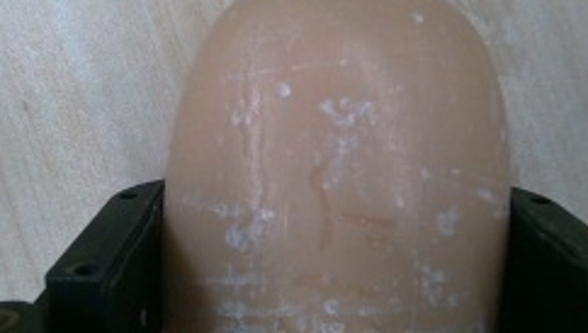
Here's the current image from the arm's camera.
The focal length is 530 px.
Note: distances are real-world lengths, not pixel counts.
Straight-line distance, the spot at pixel 372,305 to the spot at pixel 387,190?
0.6 in
For this image, determine the depth of the spot at pixel 224,314.
Options: 8.2 in | 1.6 in | 2.8 in | 4.7 in
2.8 in
What is the range offset of the spot at pixel 13,156 behind the spot at pixel 436,268?
Options: 0.6 in | 1.4 in | 3.0 in | 0.3 in
1.4 in
In the actual world, the spot at pixel 249,35 is how far from the spot at pixel 13,156?
Options: 2.5 in | 4.8 in
2.5 in
From the camera, how far is the spot at pixel 249,35?
Options: 1.4 in | 0.4 in | 0.7 in | 2.8 in
2.8 in
How far is the spot at pixel 387,190 from where the picture was taken?
Options: 2.7 in | 5.3 in
2.7 in
